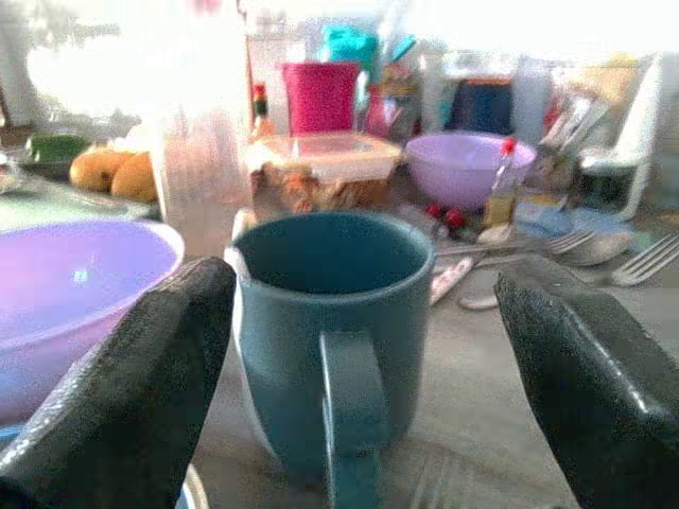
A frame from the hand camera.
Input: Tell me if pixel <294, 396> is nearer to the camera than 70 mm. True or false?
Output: False.
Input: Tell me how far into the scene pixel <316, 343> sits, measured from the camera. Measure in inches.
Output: ~5.1 in.
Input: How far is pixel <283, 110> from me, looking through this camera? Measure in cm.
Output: ~59.3 cm.
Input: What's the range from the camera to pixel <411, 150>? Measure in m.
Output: ~0.464 m.
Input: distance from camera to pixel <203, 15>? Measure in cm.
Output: ~30.7 cm.
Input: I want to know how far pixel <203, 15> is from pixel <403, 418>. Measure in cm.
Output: ~29.8 cm.
